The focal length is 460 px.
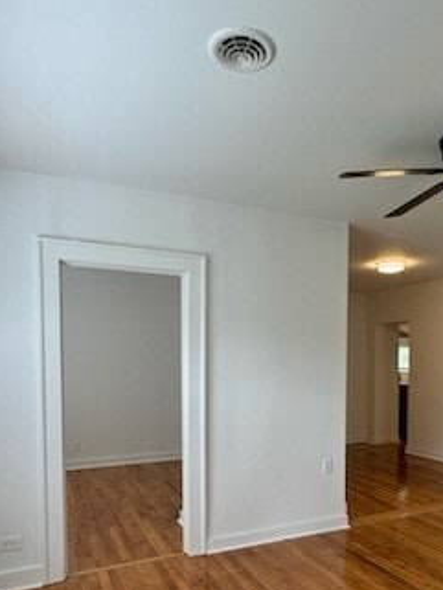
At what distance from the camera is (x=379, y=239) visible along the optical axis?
439 centimetres

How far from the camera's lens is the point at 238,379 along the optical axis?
345 cm

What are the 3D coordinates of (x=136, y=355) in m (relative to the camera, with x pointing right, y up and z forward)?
(-1.12, -0.92, 6.54)

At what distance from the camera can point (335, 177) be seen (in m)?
2.98

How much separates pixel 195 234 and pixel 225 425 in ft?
4.66

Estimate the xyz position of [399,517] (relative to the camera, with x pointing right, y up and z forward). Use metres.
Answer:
(1.64, -2.05, 3.70)

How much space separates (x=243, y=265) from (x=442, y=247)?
234cm

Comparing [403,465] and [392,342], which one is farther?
[392,342]

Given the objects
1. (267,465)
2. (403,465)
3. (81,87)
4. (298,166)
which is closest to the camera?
(81,87)

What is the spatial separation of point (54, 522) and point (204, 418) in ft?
3.86

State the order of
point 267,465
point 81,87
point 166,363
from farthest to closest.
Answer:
point 166,363 > point 267,465 > point 81,87

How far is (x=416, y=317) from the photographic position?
260 inches

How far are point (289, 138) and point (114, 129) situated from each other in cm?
88

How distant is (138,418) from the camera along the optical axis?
6.34 metres

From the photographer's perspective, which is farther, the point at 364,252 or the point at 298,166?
the point at 364,252

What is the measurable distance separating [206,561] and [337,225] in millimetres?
2835

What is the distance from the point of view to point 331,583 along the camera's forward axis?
101 inches

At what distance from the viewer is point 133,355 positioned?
21.4 ft

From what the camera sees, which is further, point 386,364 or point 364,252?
point 386,364

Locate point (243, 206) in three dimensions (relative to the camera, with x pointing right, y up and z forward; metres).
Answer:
(0.20, 0.62, 3.63)

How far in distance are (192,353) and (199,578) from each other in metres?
1.54

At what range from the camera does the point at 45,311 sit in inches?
122

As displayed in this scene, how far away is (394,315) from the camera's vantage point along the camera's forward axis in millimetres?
6993
